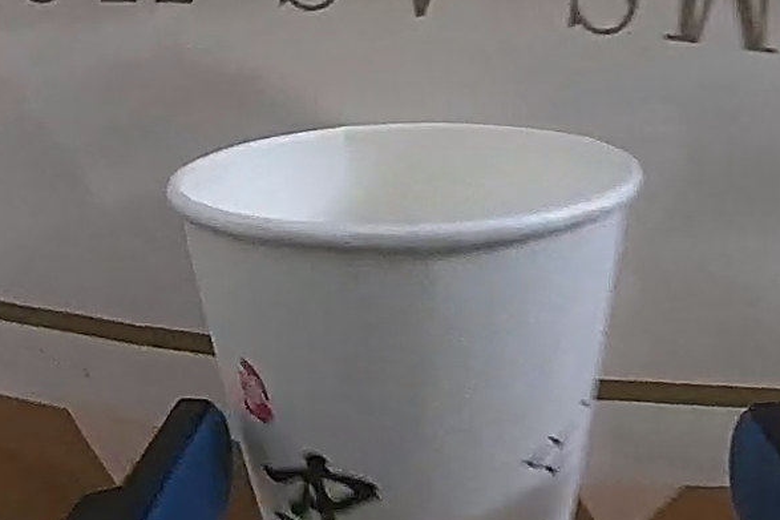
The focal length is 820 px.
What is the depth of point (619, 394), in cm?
17.4
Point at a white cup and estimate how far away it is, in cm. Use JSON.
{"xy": [407, 287], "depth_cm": 9.8}
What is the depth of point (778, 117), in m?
0.165
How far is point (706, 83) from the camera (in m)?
0.164
